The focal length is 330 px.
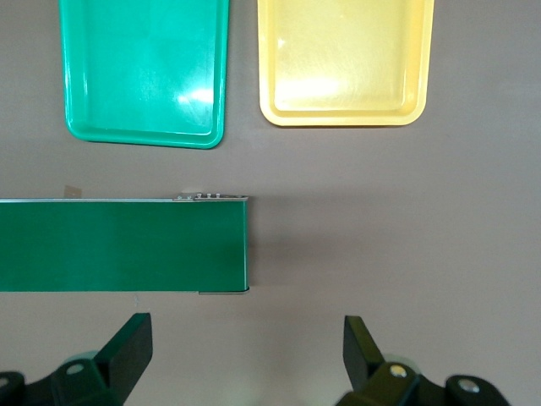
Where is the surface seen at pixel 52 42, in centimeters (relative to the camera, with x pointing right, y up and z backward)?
(-35.3, 26.0, -52.0)

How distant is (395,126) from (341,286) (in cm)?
29.9

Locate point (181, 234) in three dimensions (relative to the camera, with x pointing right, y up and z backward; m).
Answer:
(-0.144, -0.048, -0.514)

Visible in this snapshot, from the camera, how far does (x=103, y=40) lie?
20.44 inches

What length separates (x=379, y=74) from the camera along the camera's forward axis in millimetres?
534

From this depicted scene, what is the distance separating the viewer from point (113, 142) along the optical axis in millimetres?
551

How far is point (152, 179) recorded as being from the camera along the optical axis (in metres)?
0.564

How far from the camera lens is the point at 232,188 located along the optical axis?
569 mm

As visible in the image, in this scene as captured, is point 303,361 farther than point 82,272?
Yes

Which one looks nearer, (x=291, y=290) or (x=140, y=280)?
(x=140, y=280)

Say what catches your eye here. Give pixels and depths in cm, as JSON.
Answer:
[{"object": "yellow tray", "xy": [342, 60], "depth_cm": 52.9}, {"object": "long dark green conveyor belt", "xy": [123, 245], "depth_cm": 51.5}]

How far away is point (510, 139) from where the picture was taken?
557 millimetres

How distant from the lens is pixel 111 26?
0.516 m

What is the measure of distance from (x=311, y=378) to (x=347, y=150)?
1.468ft

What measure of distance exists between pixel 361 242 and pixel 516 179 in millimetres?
292

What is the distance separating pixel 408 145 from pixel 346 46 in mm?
194

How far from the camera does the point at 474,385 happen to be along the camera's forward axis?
0.308ft
